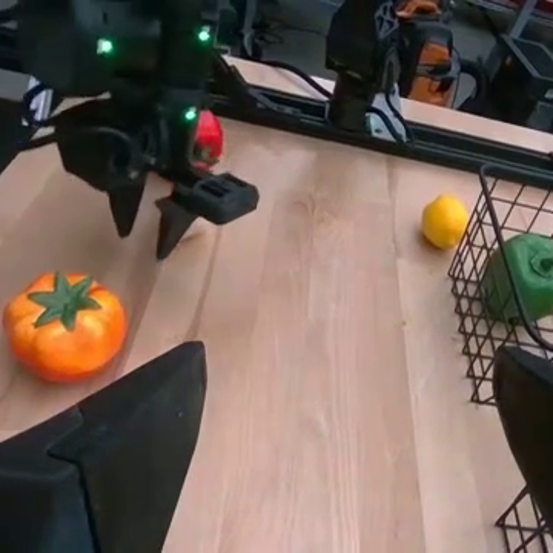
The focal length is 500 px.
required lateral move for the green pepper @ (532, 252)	right
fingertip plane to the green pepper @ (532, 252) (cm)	35.8
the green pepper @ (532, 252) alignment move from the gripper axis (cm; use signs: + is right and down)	(20.3, 8.6)
